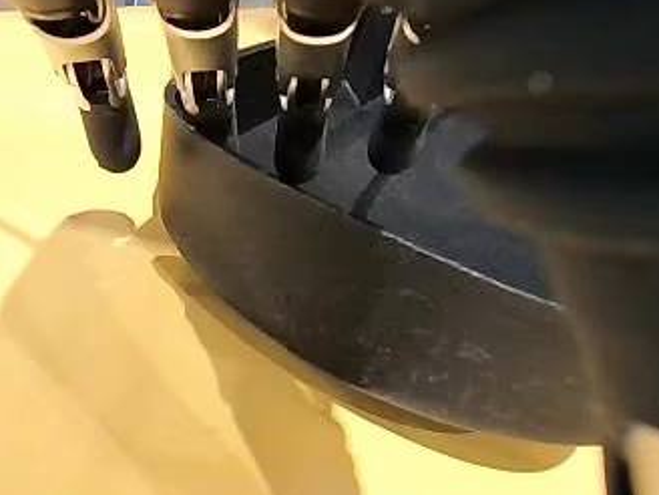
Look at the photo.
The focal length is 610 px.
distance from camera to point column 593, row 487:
15.5cm
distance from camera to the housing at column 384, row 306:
13.5cm
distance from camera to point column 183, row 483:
11.1cm
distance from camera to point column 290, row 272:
14.0cm
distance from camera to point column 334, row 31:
12.4cm
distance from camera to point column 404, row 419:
15.1cm
